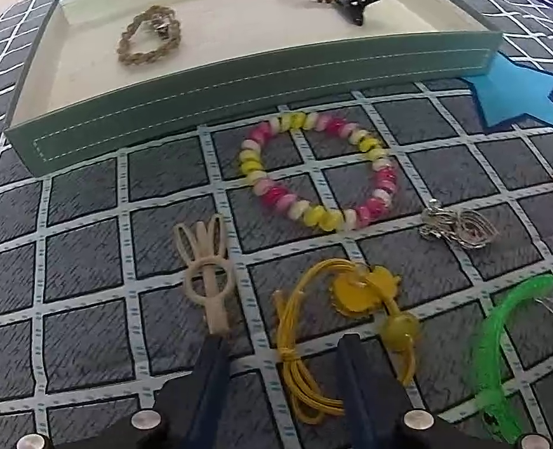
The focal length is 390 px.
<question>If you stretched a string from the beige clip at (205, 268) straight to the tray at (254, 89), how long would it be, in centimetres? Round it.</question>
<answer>9</answer>
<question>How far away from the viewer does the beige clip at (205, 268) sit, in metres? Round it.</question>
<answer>0.14</answer>
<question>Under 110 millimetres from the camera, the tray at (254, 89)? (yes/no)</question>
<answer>no</answer>
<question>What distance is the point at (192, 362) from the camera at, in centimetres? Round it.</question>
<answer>12</answer>
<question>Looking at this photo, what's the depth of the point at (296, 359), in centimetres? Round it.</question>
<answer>12</answer>
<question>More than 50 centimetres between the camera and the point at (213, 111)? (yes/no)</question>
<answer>no</answer>
